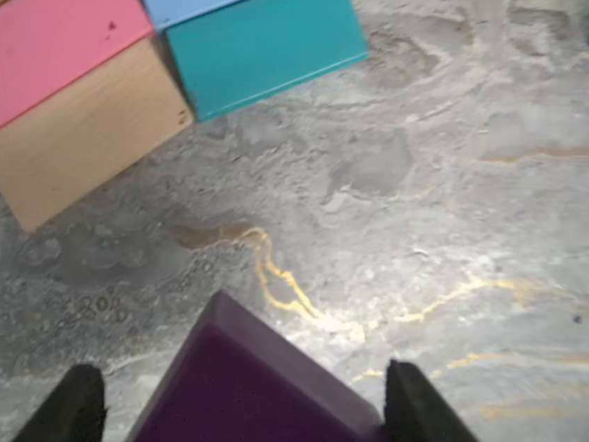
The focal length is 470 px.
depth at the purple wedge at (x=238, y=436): 9 centimeters
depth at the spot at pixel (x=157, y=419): 8 centimeters
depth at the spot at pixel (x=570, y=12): 18 centimeters
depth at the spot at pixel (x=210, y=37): 14 centimeters
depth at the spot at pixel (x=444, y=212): 18 centimeters
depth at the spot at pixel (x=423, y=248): 18 centimeters
